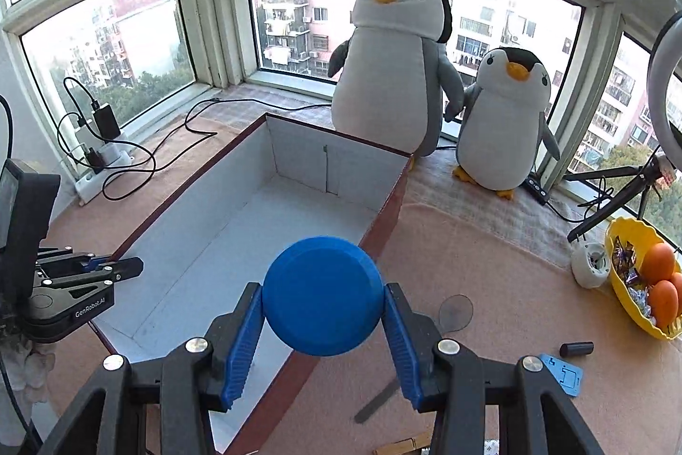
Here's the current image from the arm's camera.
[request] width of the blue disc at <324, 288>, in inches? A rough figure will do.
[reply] Close to 2 in.
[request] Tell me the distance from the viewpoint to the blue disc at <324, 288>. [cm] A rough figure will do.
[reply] It's 11 cm away.
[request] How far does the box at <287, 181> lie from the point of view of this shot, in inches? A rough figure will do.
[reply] It's roughly 16 in from the lens.
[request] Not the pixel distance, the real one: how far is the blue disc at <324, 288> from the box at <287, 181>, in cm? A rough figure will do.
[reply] Looks like 32 cm.
